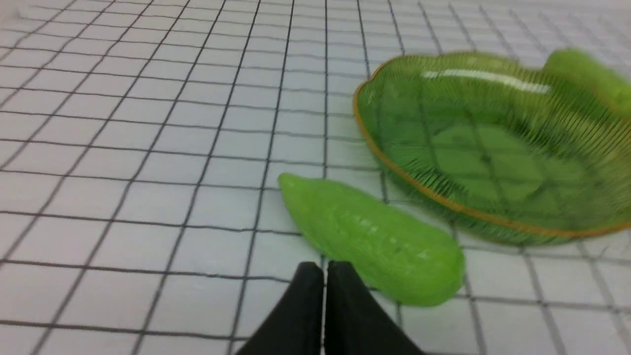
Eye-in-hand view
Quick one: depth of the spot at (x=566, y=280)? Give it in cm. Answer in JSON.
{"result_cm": 29.3}
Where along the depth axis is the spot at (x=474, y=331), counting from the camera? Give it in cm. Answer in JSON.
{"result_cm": 25.9}
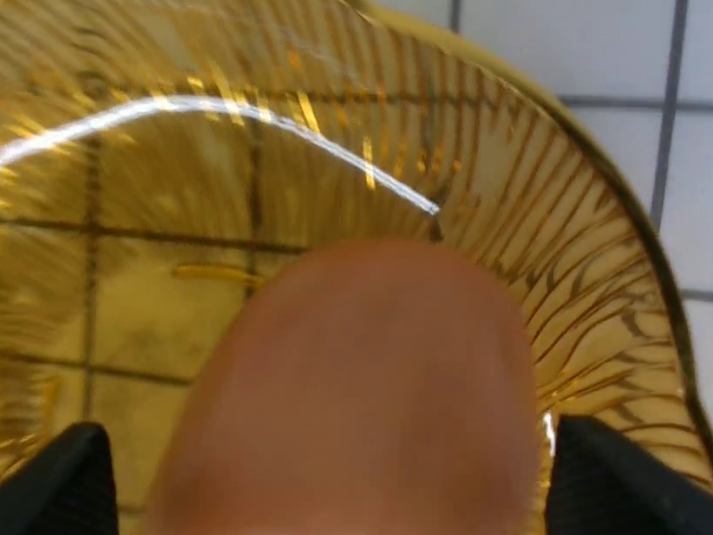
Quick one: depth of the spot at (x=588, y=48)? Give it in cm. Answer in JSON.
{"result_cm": 17.8}
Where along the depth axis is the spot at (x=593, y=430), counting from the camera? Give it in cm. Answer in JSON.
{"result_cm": 10.9}
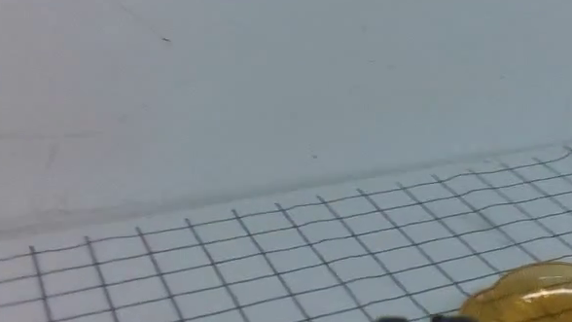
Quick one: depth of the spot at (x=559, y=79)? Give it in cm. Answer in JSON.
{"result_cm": 103.4}
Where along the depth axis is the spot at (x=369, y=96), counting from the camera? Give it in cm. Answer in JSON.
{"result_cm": 95.2}
